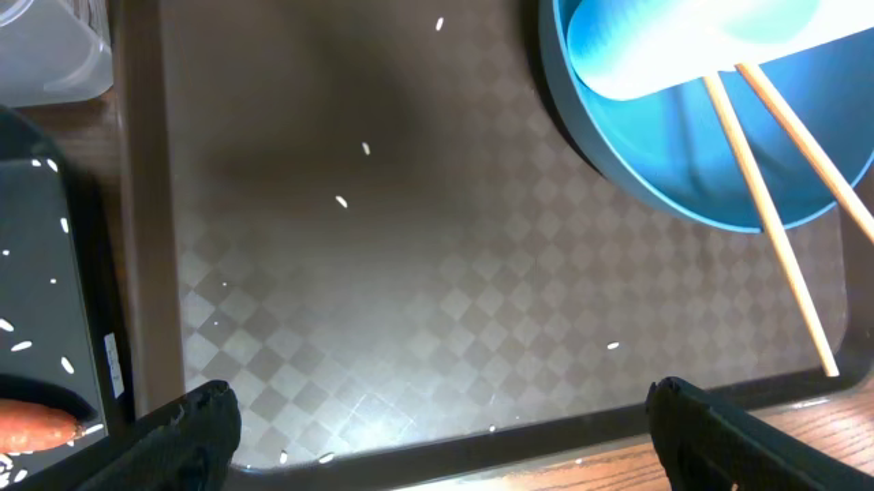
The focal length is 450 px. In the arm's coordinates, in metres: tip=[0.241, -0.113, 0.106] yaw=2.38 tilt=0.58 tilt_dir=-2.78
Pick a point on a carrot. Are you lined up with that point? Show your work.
Carrot: at (37, 427)
Spot straight below the gripper: (369, 333)
Gap right in the picture ≈ -0.120 m
Gap up in the picture ≈ -0.029 m
Picture right, in the arm's axes = (cos(yaw), sin(yaw)) = (cos(2.38), sin(2.38)) = (-0.724, 0.690)
Picture up, in the arm's axes = (-sin(yaw), cos(yaw)) = (-0.690, -0.724)
Move = gap right · picture right + gap up · picture up = -0.120 · (-0.724, 0.690) + (-0.029) · (-0.690, -0.724) = (0.107, -0.062) m
Target = tip + move = (0.241, -0.113) + (0.107, -0.062) = (0.348, -0.175) m
Length of the move = √(0.107² + (-0.062)²) = 0.124 m
Lined up (within 0.02 m)? 0.124 ≥ 0.02, so no
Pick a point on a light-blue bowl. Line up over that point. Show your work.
Light-blue bowl: at (650, 138)
Spot straight below the gripper: (369, 333)
Gap right in the picture ≈ 0.152 m
Gap up in the picture ≈ 0.103 m
Picture right, in the arm's axes = (cos(yaw), sin(yaw)) = (cos(2.38), sin(2.38)) = (-0.724, 0.690)
Picture up, in the arm's axes = (-sin(yaw), cos(yaw)) = (-0.690, -0.724)
Move = gap right · picture right + gap up · picture up = 0.152 · (-0.724, 0.690) + 0.103 · (-0.690, -0.724) = (-0.181, 0.030) m
Target = tip + move = (0.241, -0.113) + (-0.181, 0.030) = (0.060, -0.083) m
Length of the move = √((-0.181)² + 0.030²) = 0.183 m
Already lined up (within 0.02 m)? 0.183 ≥ 0.02, so no
